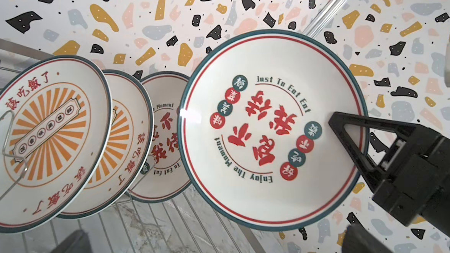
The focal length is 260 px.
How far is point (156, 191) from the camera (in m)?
0.366
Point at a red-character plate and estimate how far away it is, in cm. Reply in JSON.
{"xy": [163, 180], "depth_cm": 37.1}
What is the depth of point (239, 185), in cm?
28.3
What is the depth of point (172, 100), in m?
0.417
